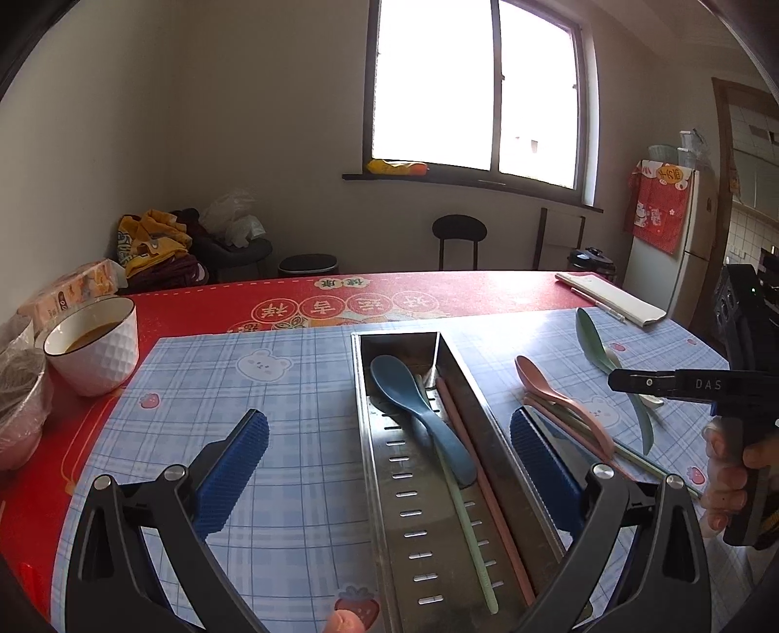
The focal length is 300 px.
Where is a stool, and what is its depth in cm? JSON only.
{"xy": [312, 264], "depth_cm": 109.2}
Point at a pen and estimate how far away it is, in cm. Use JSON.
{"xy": [574, 291], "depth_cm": 55.5}
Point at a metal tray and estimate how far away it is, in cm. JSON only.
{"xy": [428, 581], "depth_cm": 12.4}
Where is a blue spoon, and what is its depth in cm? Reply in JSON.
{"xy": [393, 379], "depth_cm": 27.4}
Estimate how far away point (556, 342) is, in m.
0.372
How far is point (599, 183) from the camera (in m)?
1.362
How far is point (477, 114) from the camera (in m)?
1.207
